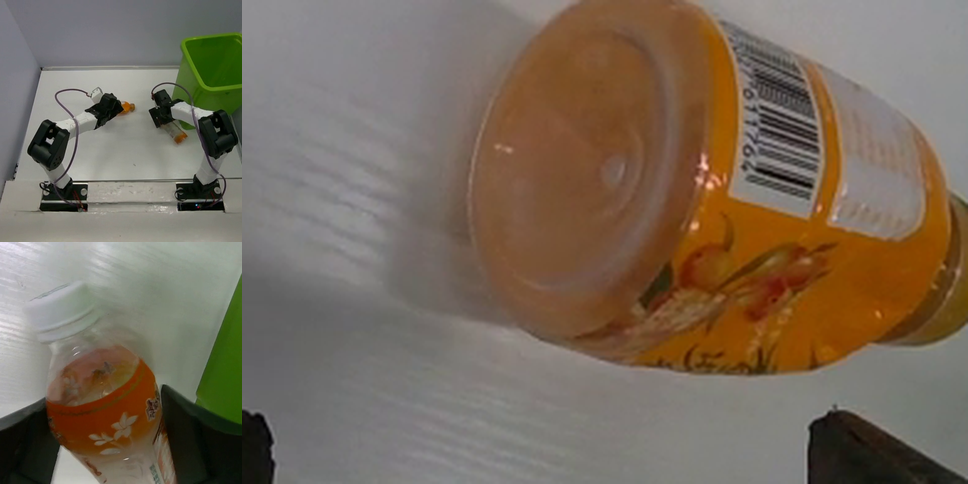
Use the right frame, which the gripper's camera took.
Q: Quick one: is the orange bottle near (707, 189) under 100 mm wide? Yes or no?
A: yes
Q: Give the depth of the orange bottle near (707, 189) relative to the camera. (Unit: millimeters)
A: 144
